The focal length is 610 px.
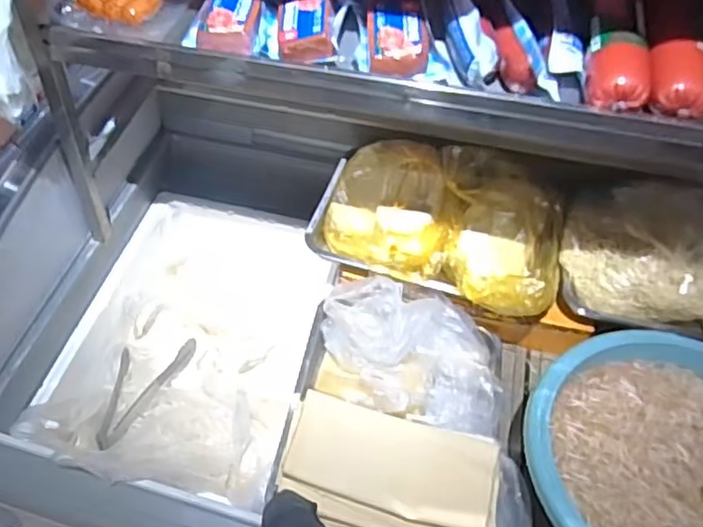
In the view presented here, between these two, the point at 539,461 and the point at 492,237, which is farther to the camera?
the point at 492,237

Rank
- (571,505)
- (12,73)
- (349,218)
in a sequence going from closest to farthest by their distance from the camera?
(12,73), (571,505), (349,218)

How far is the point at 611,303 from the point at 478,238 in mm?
210

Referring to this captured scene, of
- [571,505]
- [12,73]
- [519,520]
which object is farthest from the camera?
[519,520]

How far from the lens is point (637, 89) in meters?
0.681

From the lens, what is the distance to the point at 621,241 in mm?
982

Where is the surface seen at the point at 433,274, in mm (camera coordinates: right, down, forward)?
(116, 17, 957)

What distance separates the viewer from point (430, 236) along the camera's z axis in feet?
3.188

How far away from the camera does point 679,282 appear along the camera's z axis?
93.0 centimetres

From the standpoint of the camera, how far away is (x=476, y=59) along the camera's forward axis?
69.2cm

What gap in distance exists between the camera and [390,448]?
2.641 ft

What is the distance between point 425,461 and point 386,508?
7.7 centimetres

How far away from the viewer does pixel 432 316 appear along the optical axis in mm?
895

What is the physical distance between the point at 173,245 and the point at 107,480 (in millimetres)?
551

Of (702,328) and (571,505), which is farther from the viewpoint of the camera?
(702,328)

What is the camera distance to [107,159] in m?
0.970

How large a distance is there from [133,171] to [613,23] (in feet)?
2.636

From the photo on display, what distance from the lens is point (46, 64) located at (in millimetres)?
757

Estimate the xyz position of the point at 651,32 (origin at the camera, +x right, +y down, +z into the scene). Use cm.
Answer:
(31.9, -25.2, 72.8)

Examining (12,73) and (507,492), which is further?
(507,492)

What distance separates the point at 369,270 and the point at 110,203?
0.480m

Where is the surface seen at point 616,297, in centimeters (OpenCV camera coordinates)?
(37.8, 5.1, 96.1)

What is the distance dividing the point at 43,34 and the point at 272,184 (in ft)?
2.098
